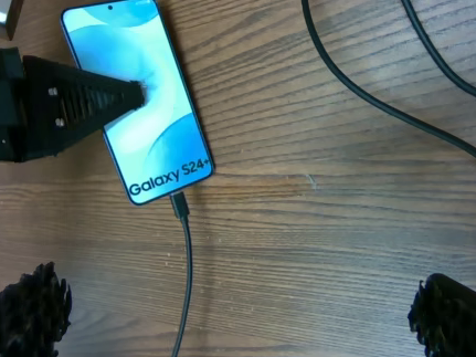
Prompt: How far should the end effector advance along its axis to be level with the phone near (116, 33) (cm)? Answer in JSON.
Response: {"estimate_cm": 22.3}

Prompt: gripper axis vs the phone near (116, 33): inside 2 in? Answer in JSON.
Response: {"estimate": false}

